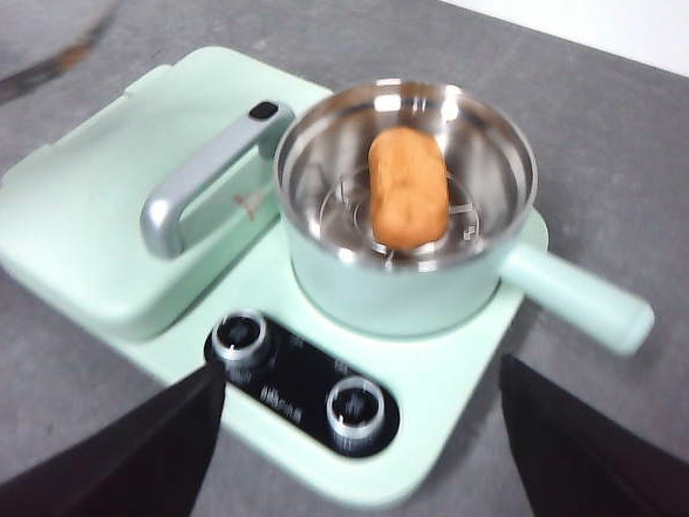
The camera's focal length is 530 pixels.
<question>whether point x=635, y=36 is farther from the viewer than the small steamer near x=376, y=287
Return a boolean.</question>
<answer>True</answer>
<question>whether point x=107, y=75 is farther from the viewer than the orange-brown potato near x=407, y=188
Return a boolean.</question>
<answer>True</answer>
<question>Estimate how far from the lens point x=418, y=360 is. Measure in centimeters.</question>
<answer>The depth is 33.5 centimeters.</answer>
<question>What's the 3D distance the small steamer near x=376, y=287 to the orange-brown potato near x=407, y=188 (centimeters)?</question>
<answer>approx 6.3 centimeters</answer>
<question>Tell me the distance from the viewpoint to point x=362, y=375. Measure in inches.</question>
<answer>About 12.9 inches.</answer>
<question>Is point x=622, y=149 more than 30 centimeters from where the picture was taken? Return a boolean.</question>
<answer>True</answer>
